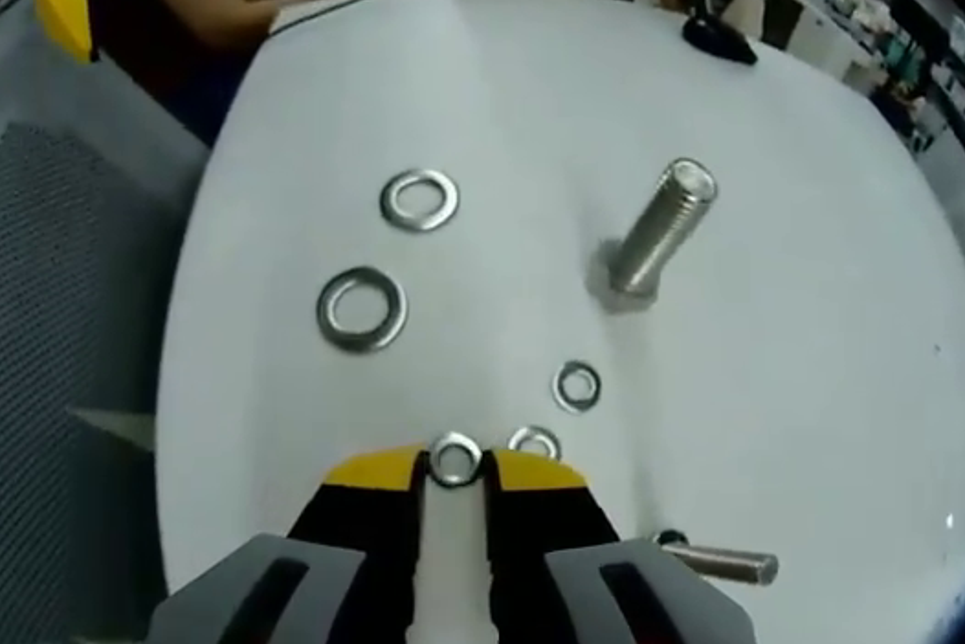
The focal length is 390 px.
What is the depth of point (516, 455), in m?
0.10
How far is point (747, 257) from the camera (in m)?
0.16
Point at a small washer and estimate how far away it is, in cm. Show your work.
Position in the image: (395, 213)
Edges: (380, 200), (457, 200)
Span in the image = 457 − 380 = 77 px
Actual span ≈ 3.5 cm
Distance from the camera = focal length × actual span / span in the image = 390 × 3.5 / 77 = 17.7 cm
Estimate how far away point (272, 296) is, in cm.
15.3
